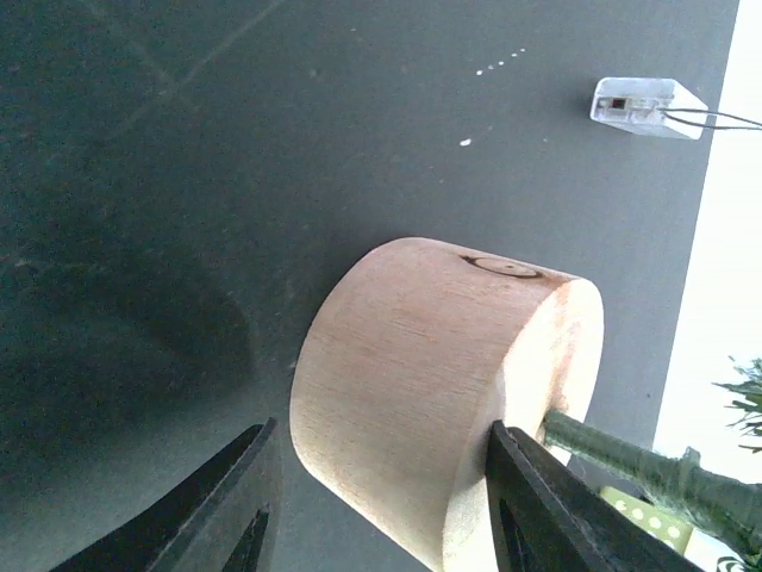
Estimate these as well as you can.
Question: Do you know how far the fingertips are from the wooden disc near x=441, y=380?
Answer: 0.019 metres

